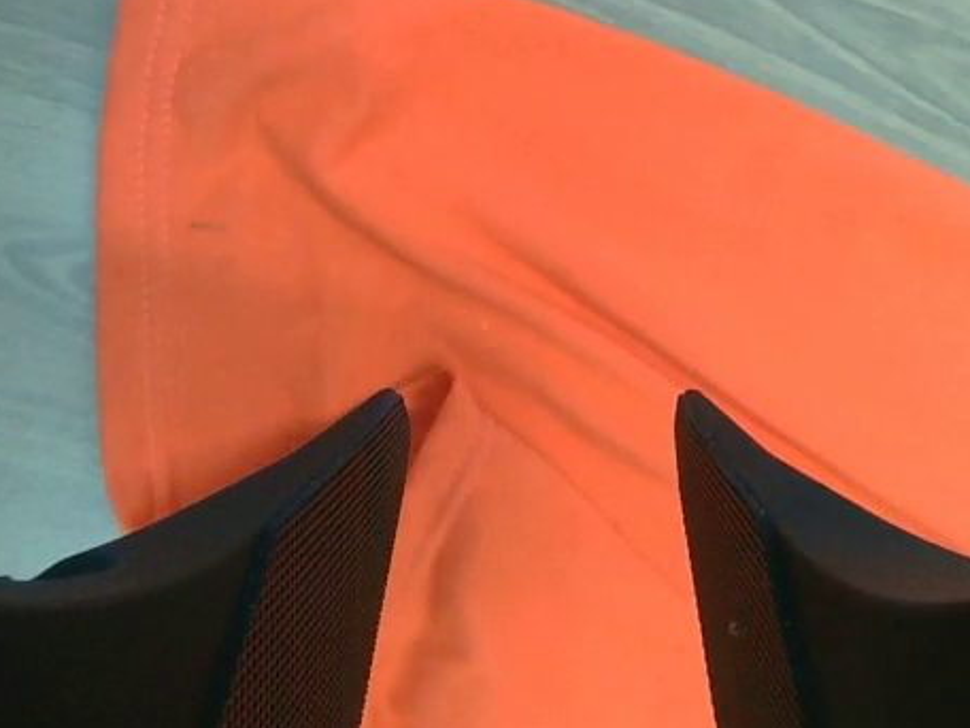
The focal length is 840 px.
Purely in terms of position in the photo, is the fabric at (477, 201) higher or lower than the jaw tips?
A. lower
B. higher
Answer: B
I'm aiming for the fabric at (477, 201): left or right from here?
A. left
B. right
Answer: A
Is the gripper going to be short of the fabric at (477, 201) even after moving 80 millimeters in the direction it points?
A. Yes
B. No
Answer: A
